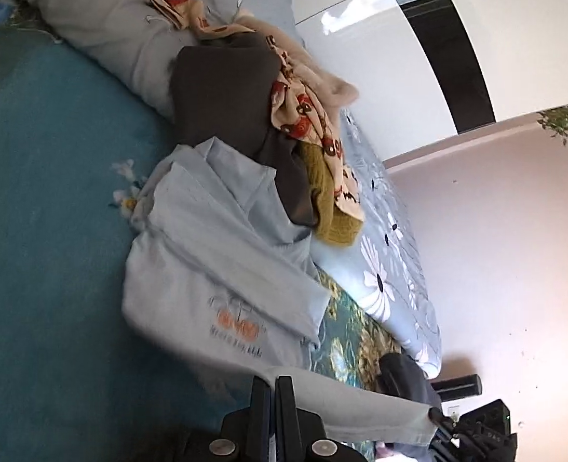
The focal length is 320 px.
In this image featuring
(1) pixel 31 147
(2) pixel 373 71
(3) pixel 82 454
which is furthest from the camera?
(2) pixel 373 71

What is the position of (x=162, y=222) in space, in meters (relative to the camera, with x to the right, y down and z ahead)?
(-0.131, -0.013, 0.330)

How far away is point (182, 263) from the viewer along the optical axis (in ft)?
1.102

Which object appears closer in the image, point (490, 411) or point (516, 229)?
point (490, 411)

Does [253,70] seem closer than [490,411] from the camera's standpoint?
No

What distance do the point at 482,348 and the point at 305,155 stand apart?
182.5 centimetres

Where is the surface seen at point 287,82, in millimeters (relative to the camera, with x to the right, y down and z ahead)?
(8, -241, 474)

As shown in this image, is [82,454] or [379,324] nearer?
[82,454]

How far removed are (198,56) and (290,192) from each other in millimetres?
239

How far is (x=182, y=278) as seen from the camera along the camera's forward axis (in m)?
0.327

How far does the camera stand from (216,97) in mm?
400

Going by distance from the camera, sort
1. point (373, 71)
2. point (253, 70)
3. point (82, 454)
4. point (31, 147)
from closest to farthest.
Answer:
point (82, 454), point (31, 147), point (253, 70), point (373, 71)

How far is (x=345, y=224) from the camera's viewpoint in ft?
1.953

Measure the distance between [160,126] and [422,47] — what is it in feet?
5.354

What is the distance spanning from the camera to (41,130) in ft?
0.884

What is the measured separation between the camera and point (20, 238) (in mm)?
221

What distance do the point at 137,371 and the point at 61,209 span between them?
183 millimetres

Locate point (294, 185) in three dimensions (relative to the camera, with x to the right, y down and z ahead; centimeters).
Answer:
(1.5, -6.8, 47.4)

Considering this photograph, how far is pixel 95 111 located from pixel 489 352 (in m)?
2.134

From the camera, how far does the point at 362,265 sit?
72.3cm

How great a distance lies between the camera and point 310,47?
149.4 centimetres

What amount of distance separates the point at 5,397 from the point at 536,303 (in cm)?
223.0

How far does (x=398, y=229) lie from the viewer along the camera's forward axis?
125.8cm
